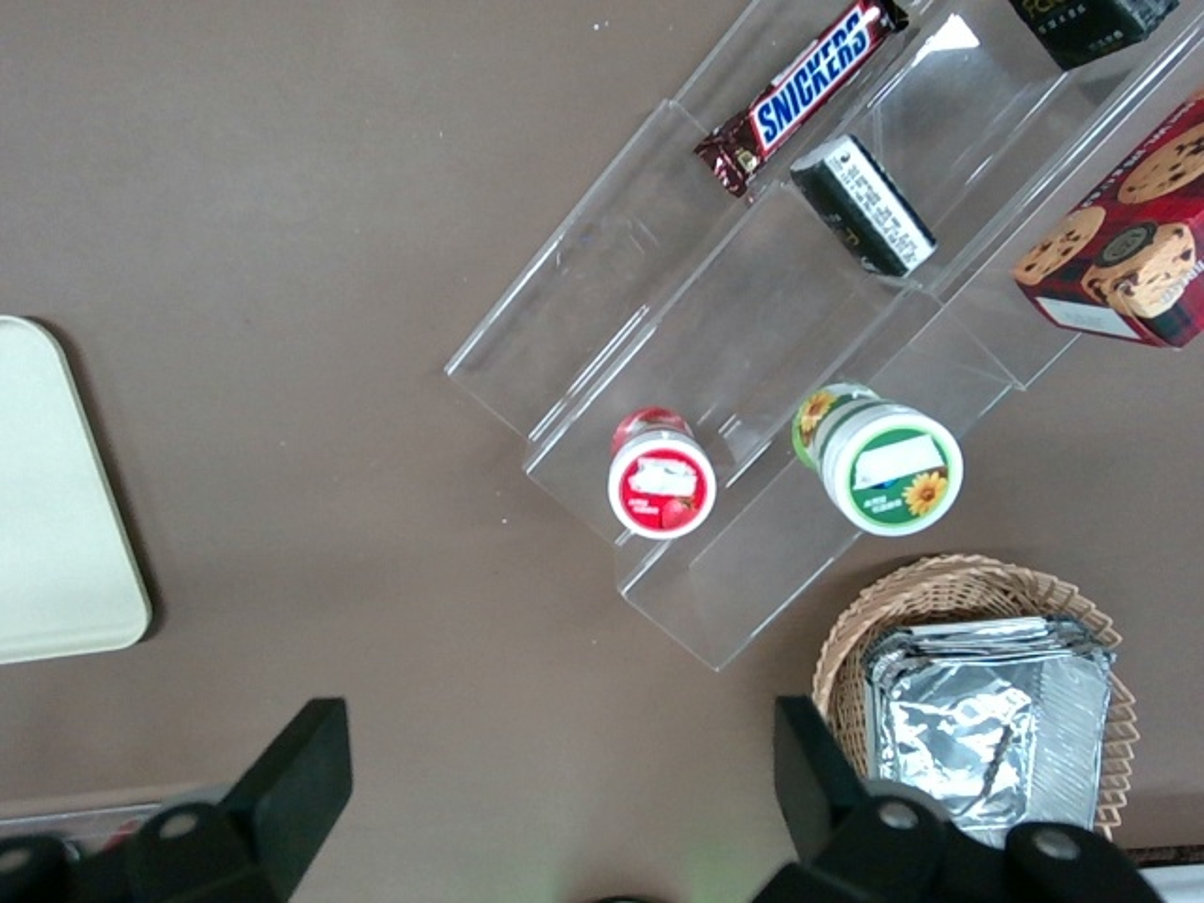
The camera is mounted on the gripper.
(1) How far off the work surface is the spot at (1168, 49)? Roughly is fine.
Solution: 14 centimetres
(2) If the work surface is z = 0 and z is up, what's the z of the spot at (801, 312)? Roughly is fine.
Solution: 7 centimetres
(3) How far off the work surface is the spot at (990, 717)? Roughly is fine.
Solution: 5 centimetres
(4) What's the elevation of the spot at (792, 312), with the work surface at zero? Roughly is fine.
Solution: 7 centimetres
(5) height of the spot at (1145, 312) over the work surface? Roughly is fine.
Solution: 23 centimetres
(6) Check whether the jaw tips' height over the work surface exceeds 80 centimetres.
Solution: no
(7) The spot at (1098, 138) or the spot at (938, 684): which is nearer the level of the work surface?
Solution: the spot at (938, 684)
